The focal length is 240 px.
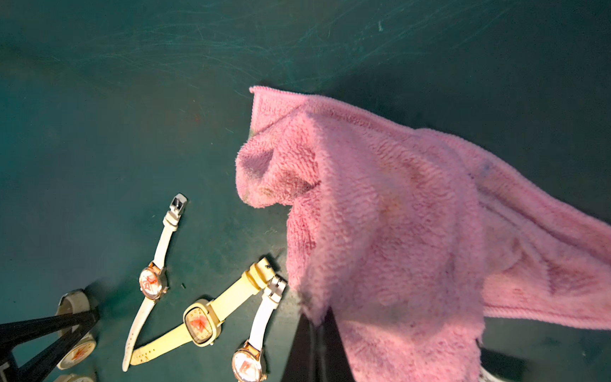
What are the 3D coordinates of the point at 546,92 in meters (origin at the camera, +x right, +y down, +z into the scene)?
(0.122, -0.046, 0.116)

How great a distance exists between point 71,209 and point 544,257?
1.406 ft

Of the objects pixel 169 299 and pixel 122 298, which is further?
pixel 122 298

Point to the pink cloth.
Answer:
(396, 225)

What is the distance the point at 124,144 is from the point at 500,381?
0.34 m

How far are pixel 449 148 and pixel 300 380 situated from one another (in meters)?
0.12

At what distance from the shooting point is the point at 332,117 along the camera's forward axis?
0.489 feet

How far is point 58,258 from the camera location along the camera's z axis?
308 mm

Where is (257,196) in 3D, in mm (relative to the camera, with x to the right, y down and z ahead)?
(-30, 3, 155)

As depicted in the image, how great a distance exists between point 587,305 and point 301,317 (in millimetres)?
139

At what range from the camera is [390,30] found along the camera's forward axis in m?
0.14

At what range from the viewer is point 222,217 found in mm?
202

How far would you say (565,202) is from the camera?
0.12 m

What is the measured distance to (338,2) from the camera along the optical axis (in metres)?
0.15

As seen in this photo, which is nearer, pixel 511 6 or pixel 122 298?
pixel 511 6

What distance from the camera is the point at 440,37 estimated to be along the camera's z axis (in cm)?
13.1

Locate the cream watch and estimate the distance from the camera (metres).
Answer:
[80, 354], 0.286 metres

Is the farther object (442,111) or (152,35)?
(152,35)

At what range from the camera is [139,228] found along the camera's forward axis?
244 mm
